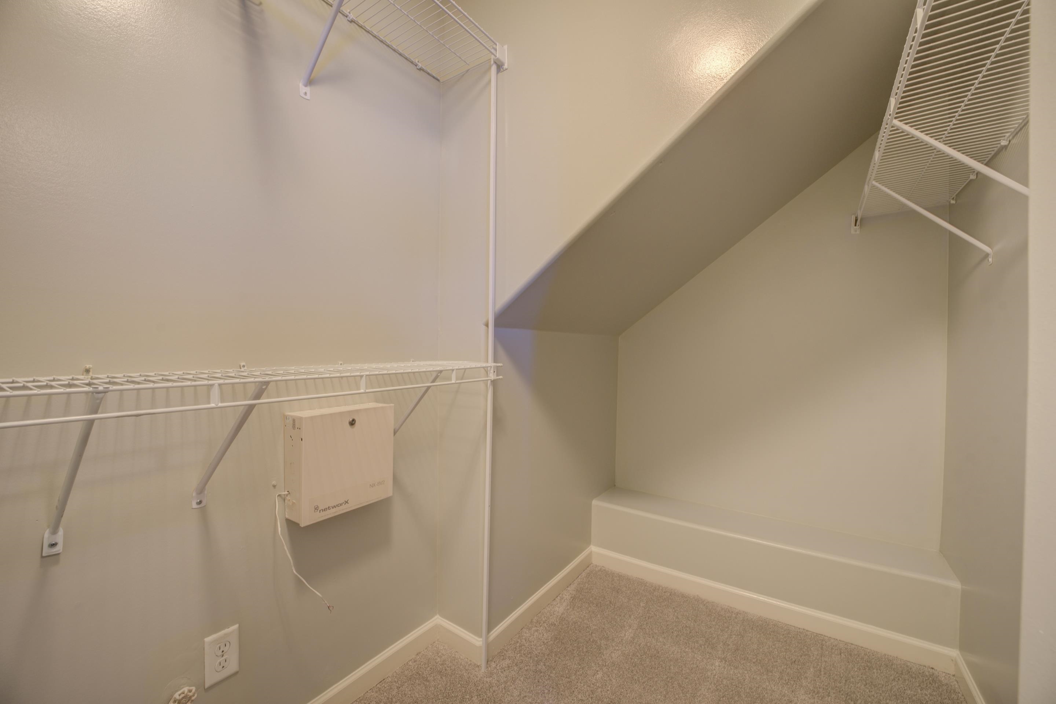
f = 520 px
I'd like the distance from the camera to the spot at (1039, 582).
about 1.06 meters
Give the depth of the white electrical wire relative to the camera.
about 1.33 meters
What depth would a depth sensor at the camera report for the white baseboard trim seen at (786, 613)?
about 1.87 meters
